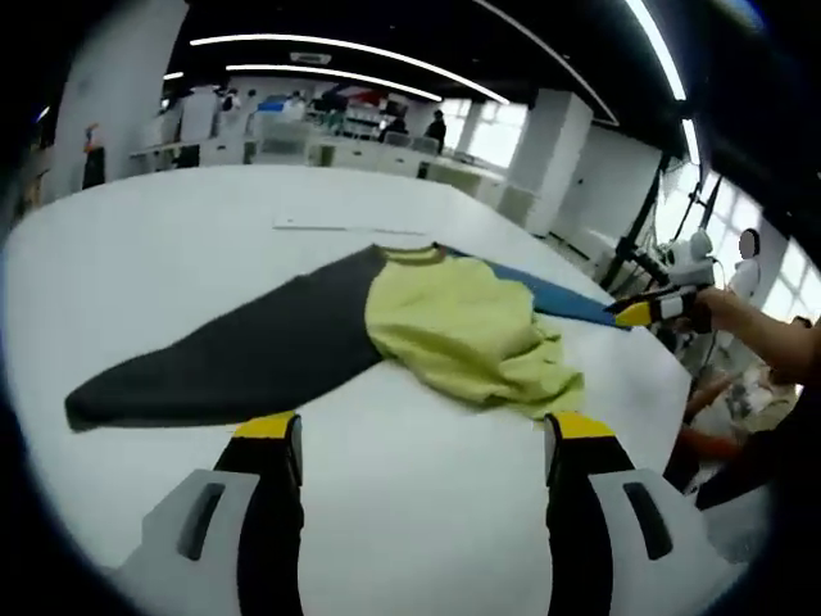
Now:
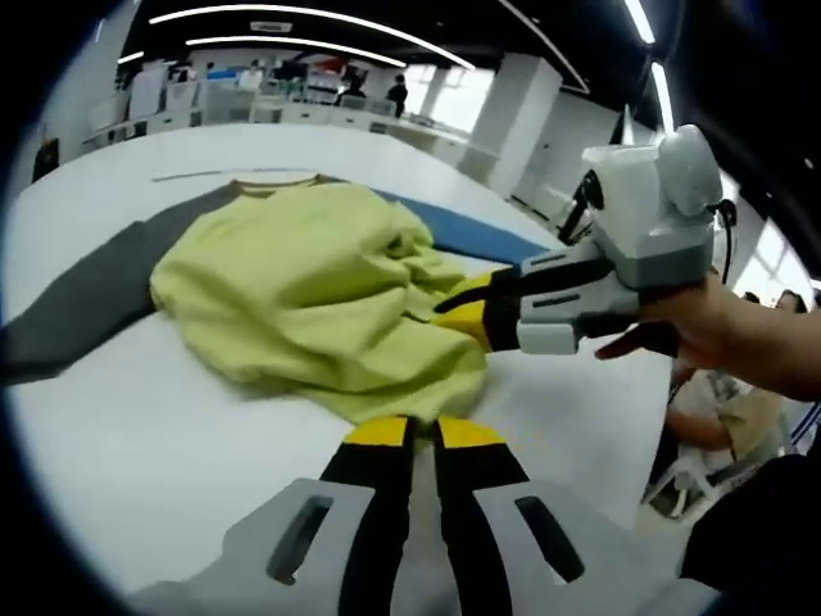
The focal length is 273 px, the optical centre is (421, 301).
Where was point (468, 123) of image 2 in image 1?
[505, 160]
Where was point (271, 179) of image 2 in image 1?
[395, 243]
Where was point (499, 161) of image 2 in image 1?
[537, 199]
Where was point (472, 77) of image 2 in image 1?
[506, 112]
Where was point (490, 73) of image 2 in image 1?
[523, 108]
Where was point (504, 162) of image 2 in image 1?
[542, 200]
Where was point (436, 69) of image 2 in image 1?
[471, 104]
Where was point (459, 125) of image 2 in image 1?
[496, 160]
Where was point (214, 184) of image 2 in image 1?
[348, 242]
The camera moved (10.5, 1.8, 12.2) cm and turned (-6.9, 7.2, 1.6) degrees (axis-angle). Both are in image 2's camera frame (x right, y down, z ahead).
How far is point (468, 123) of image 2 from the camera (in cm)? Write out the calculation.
Same point in image 1: (505, 160)
Lens distortion: too large to triangulate
Estimated depth ≈ 431.5 cm
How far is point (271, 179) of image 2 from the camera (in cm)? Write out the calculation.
Same point in image 1: (395, 243)
Lens distortion: too large to triangulate
Estimated depth ≈ 30.9 cm
